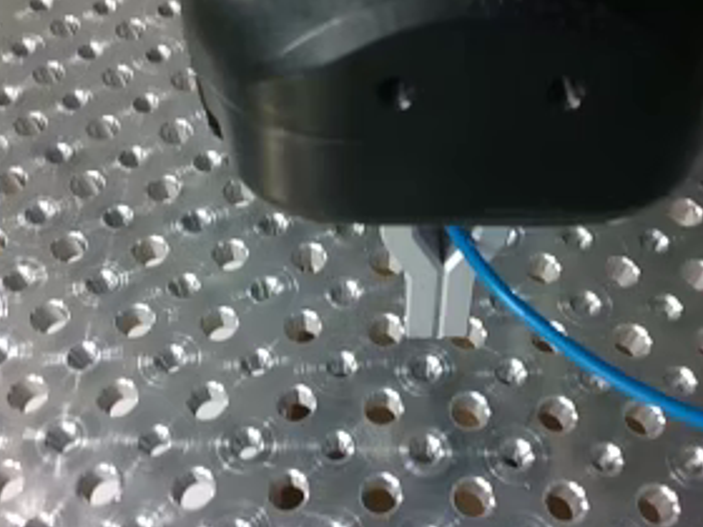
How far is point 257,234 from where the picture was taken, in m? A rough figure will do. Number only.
0.20
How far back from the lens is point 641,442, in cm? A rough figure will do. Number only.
17
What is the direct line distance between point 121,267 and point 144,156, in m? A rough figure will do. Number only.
0.04
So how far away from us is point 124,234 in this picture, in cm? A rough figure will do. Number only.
20
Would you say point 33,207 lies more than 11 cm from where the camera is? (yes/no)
yes
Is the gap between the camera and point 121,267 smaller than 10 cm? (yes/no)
no
